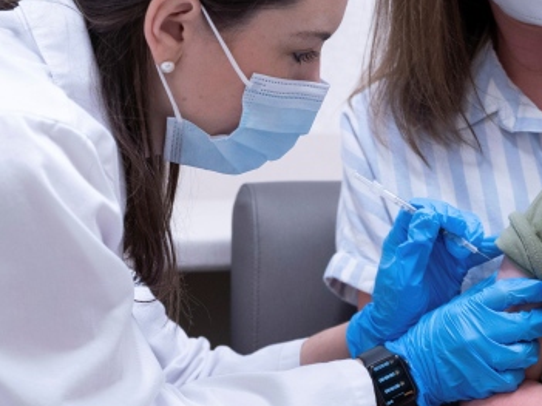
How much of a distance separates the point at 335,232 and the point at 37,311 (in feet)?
2.01

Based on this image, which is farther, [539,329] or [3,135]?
[539,329]

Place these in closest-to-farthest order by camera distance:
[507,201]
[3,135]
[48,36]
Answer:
[3,135], [48,36], [507,201]

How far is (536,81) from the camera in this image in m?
1.46

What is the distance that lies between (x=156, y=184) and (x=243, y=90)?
16 cm

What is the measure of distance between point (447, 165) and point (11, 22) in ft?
1.97

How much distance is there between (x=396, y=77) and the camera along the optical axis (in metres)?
1.42

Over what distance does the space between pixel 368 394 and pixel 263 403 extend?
0.12 metres

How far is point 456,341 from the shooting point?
3.88 feet

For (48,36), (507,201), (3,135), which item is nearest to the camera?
(3,135)

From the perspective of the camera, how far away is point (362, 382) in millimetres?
1185

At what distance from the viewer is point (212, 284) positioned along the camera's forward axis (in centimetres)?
232

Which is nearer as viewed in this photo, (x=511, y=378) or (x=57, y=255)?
(x=57, y=255)

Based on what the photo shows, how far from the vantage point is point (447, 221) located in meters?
1.23

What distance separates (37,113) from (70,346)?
8.6 inches

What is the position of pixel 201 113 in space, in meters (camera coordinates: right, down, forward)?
(-0.08, -0.11, 1.24)

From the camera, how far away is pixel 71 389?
981 millimetres

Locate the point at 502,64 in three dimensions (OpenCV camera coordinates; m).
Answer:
(0.33, -0.20, 1.46)

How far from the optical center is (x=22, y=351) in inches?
38.1

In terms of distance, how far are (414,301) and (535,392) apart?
0.58 ft

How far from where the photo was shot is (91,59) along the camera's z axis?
45.5 inches

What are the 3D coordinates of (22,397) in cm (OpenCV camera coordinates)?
(-22, 17, 95)

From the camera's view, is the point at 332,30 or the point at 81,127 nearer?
the point at 81,127
